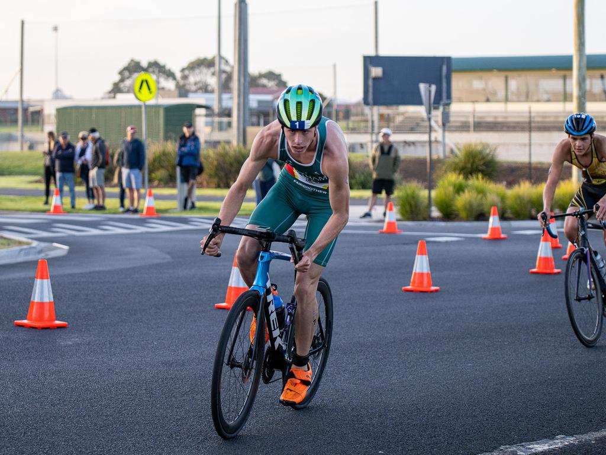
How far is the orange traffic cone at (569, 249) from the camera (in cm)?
1377.3
